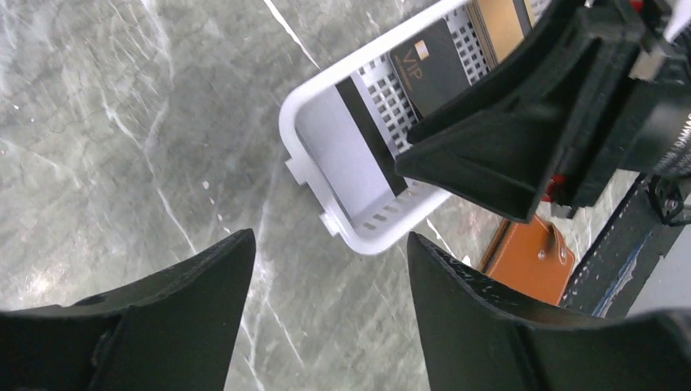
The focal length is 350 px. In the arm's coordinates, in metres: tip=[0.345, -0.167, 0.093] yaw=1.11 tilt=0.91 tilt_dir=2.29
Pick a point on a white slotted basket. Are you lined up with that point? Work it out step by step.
White slotted basket: pixel (332, 169)
Going straight down, the gripper lands at: (277, 217)
Error right in the picture ≈ 0.033 m
Error up in the picture ≈ 0.031 m
Picture right, in the arm's axes = (cos(yaw), sin(yaw)) = (cos(1.11), sin(1.11)) = (0.445, 0.896)
Picture up, in the arm's axes = (-sin(yaw), cos(yaw)) = (-0.896, 0.445)
Move = error right × picture right + error up × picture up = 0.033 × (0.445, 0.896) + 0.031 × (-0.896, 0.445) = (-0.013, 0.043) m
Target = tip + move = (0.345, -0.167) + (-0.013, 0.043) = (0.332, -0.124) m
Length of the move = √((-0.013)² + 0.043²) = 0.045 m
Lined up (within 0.02 m)? 0.045 ≥ 0.02, so no
